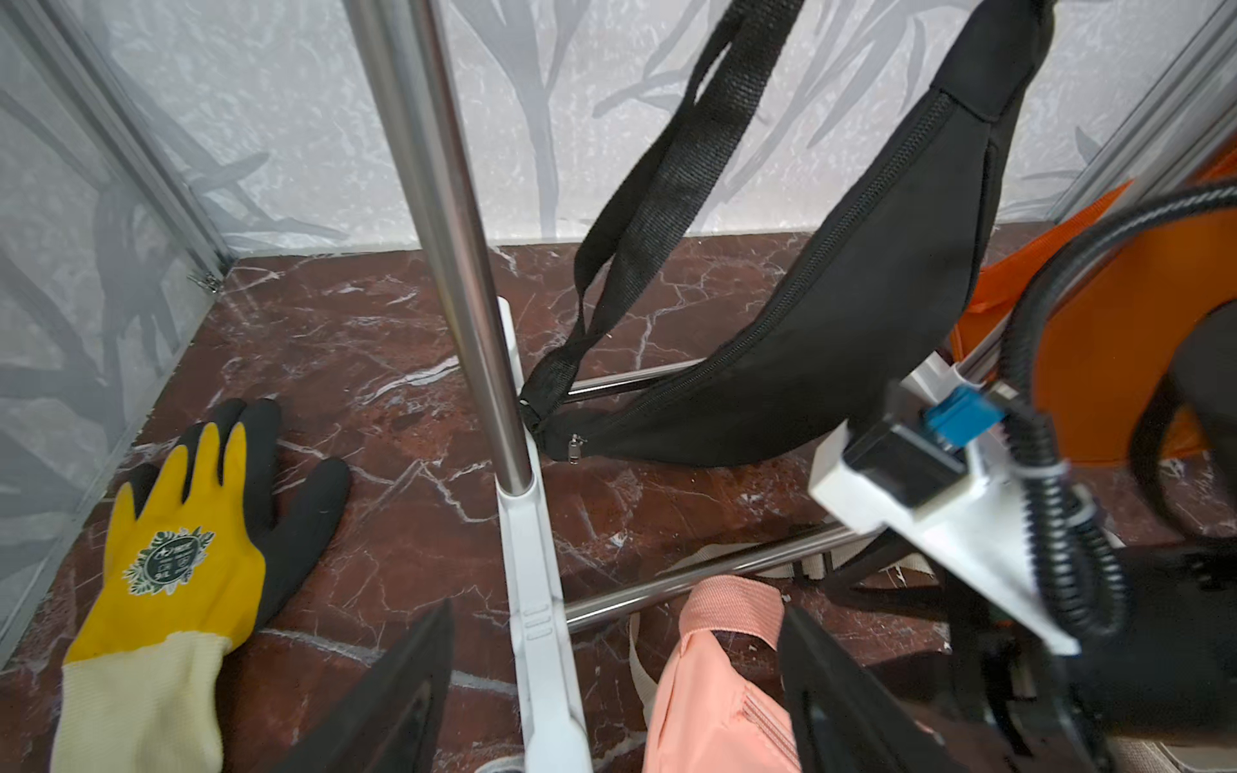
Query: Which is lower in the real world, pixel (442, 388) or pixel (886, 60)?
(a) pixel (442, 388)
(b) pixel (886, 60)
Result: a
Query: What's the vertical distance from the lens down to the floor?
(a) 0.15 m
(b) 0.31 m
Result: b
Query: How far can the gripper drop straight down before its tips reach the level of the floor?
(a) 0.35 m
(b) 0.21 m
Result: b
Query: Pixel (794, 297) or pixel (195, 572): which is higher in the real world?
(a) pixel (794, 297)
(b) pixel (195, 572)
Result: a
